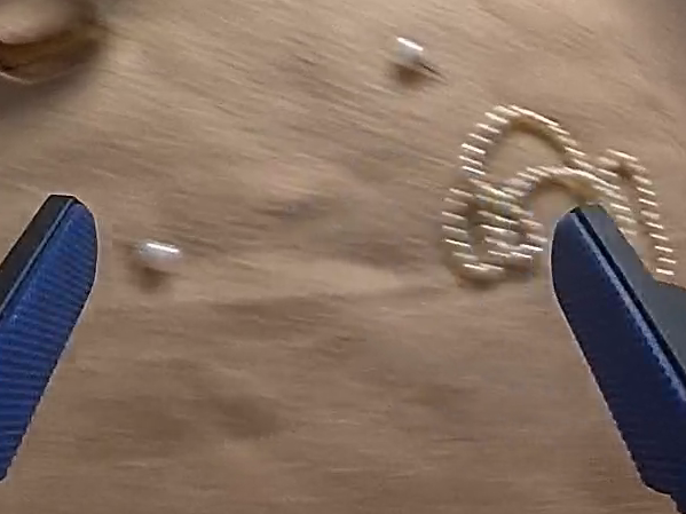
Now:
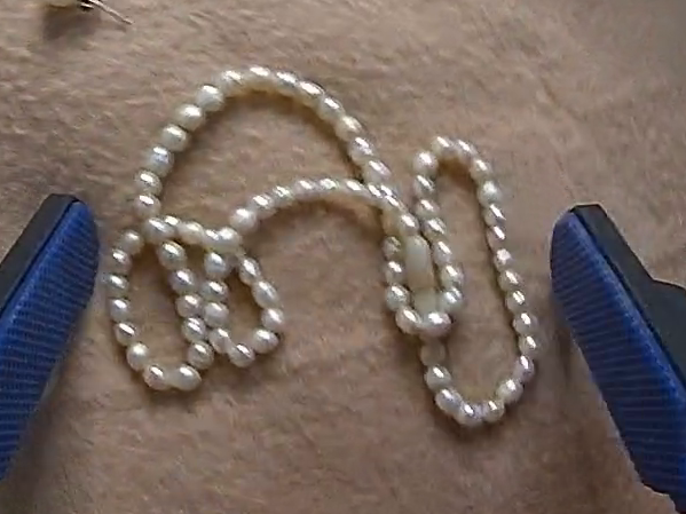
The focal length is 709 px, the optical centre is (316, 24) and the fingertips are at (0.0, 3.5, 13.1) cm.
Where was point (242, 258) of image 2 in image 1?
[516, 208]
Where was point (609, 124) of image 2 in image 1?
out of view
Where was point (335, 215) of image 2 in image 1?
[560, 188]
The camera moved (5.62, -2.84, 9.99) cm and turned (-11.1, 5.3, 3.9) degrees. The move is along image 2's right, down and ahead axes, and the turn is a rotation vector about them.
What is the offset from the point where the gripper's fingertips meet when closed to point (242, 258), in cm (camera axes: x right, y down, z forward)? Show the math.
Same point in image 1: (516, 208)
Lens distortion: too large to triangulate
Depth by eye ≈ 11.5 cm
Right of the camera ≈ -1.3 cm
Down from the camera ≈ 4.0 cm
From the fingertips = (right, down, depth) − fingertips = (-1.3, 4.0, 11.5) − (0.0, 3.5, 13.1) = (-1.3, 0.5, -1.6) cm
Would closing now pinch that exact spot? yes
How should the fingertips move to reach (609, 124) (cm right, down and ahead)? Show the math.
Same point in image 1: out of view, so can't triangulate
Depth by eye ≈ 13.7 cm
Right of the camera ≈ 6.1 cm
Down from the camera ≈ 2.1 cm
From the fingertips = (right, down, depth) − fingertips = (6.1, 2.1, 13.7) − (0.0, 3.5, 13.1) = (6.1, -1.4, 0.6) cm
Would closing now pinch that exact spot? no
